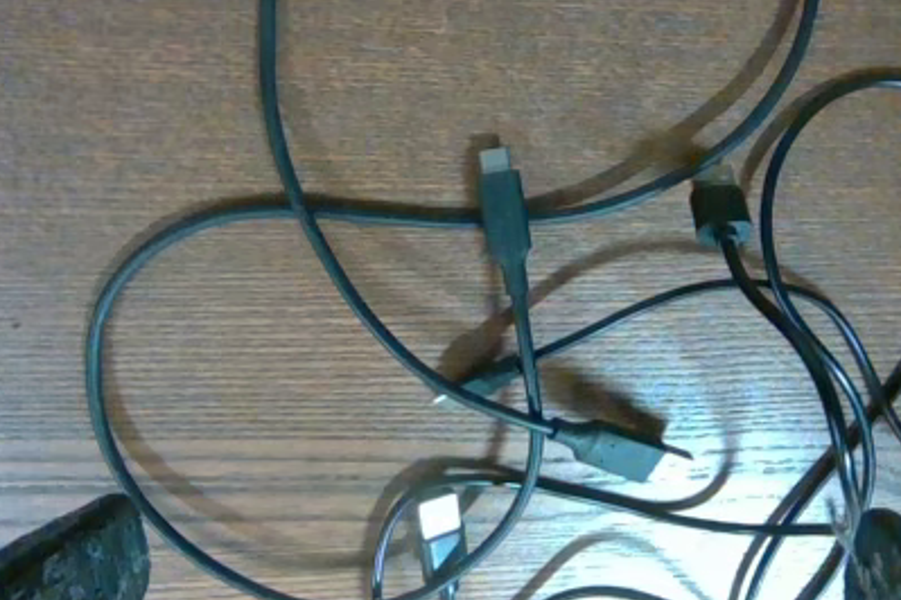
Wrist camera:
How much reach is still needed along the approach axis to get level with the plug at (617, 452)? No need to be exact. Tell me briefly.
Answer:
10 centimeters.
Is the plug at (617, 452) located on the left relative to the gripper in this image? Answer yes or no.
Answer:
no
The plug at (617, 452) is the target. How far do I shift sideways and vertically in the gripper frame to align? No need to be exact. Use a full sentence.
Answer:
It's 3 centimeters right and 7 centimeters down in the gripper's frame.
